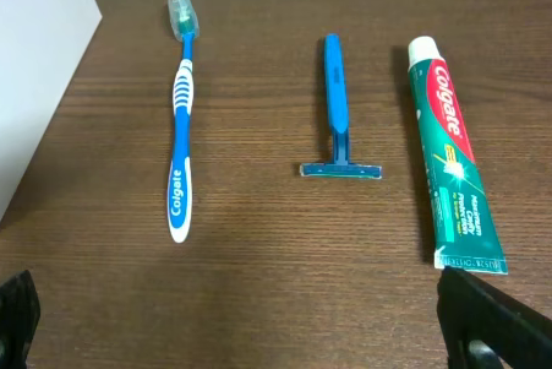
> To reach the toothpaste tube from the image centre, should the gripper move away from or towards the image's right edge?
towards
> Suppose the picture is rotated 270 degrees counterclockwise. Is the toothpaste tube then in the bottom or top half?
bottom
